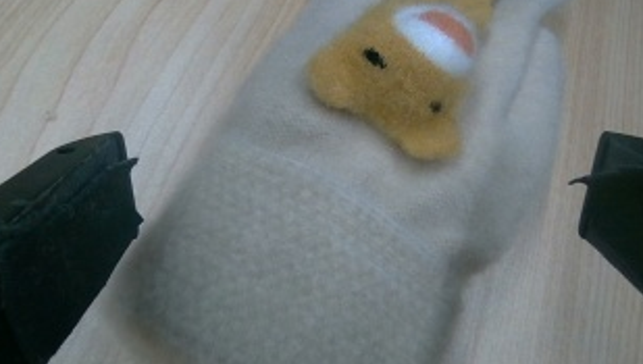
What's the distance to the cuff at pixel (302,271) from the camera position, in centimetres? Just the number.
9.5
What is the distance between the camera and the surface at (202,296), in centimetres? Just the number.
9.4
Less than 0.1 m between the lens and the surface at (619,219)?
yes
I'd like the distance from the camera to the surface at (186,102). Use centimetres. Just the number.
15.5
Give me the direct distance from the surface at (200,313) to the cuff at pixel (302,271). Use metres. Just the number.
0.022
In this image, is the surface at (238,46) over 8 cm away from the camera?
yes
